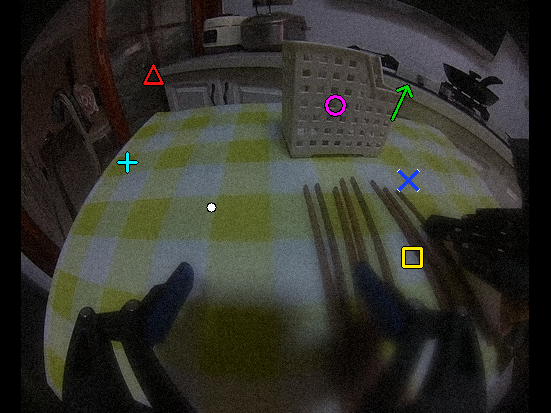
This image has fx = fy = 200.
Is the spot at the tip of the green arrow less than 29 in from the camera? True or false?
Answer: True.
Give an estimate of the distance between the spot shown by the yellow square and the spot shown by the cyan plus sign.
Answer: 16.6 in.
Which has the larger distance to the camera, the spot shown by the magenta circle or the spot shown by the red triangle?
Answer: The spot shown by the red triangle.
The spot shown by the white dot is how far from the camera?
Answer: 7.7 in.
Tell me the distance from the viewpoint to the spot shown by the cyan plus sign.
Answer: 10.2 in.
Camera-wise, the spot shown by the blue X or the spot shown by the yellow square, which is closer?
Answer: The spot shown by the yellow square.
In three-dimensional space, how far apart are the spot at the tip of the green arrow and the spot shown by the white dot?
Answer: 22.2 in.
